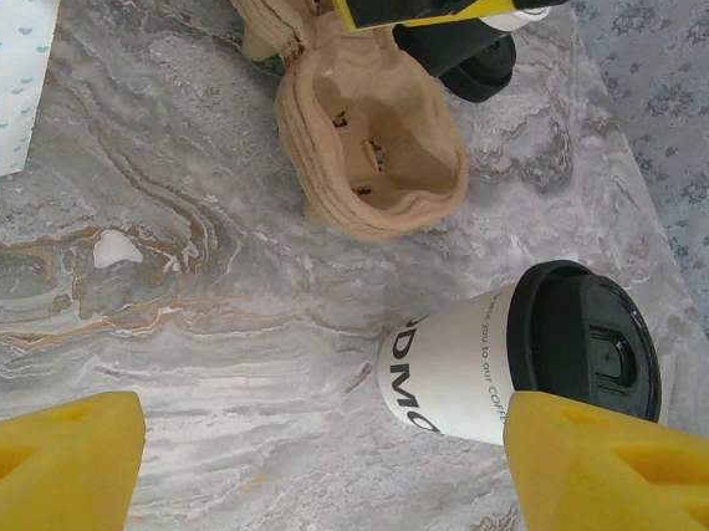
Q: What horizontal direction in the frame should the brown pulp cup carrier be shifted so that it lines up with the gripper?
Options: right | left
A: left
Q: To bring the black lid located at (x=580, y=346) to the brown pulp cup carrier, is the motion to the right or to the left in the image?
Options: left | right
A: left
Q: To head to the black lid, should the brown pulp cup carrier move down or up in the image?
Options: down | up
A: down
Q: To get to the black lid, which way along the depth axis does the brown pulp cup carrier move, closer to the camera or farther from it?
Options: closer | farther
A: closer
